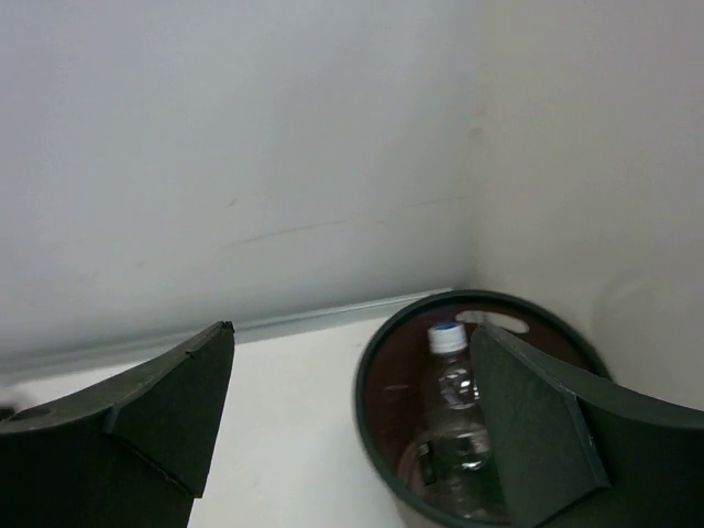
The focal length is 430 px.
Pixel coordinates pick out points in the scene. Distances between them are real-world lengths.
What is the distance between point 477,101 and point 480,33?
7.5 centimetres

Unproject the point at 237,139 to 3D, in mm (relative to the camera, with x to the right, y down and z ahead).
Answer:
(-148, -157, 520)

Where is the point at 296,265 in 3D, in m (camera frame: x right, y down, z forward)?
(-0.098, -0.006, 0.669)

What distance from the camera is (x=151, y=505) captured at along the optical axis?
90 mm

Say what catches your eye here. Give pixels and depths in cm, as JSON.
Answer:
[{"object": "pale cap", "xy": [448, 340], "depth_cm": 38.5}]

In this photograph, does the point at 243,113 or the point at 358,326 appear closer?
the point at 243,113

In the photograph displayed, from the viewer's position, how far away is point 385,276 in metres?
0.705

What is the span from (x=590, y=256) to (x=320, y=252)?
0.394 metres

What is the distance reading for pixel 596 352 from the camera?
1.095 feet

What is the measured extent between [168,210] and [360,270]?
291 mm

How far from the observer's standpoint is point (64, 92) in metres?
0.461

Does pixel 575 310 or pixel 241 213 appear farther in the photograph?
pixel 241 213

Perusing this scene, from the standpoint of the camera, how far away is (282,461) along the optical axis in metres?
0.549

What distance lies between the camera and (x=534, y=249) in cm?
44.5

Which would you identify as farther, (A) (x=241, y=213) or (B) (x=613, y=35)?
(A) (x=241, y=213)

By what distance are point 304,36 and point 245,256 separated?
318 mm

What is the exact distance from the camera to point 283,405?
602 mm

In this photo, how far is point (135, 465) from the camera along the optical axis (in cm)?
8.4
